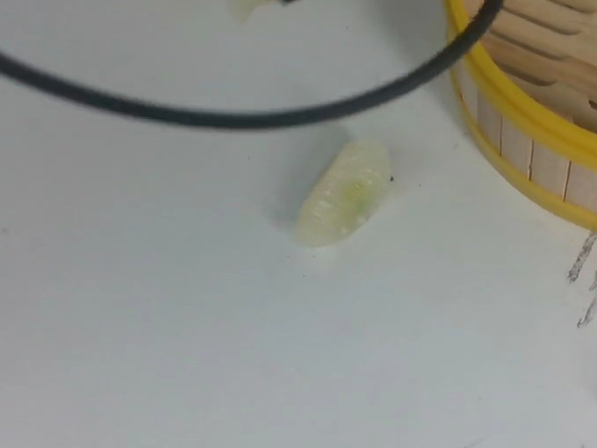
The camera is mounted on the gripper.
Give me the range from the camera to the surface at [151, 133].
(1) 15.2cm (2) 43.7cm (3) 25.8cm (4) 74.1cm
(2) 43.7cm

Relative to the camera, is the surface at [291, 259] farther off than the surface at [46, 144]?
(1) Yes (2) No
(2) No

Report the depth value at the surface at [420, 351].
(1) 21.0cm (2) 58.1cm (3) 34.9cm
(3) 34.9cm

Distance, the surface at [291, 259] to the surface at [151, 133]?
(1) 23.5cm (2) 11.0cm
(2) 11.0cm

